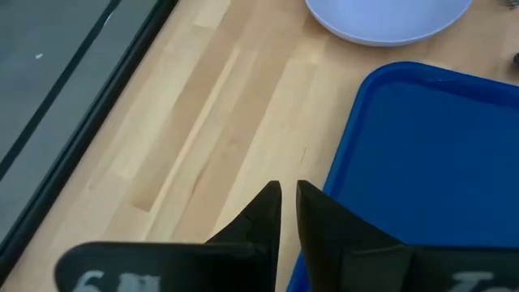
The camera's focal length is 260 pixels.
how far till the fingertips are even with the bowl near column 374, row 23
37.8 centimeters
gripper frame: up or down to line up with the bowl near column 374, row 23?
up
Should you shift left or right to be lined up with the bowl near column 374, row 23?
right
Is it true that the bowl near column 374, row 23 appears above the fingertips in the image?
yes
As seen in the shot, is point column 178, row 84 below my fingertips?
no
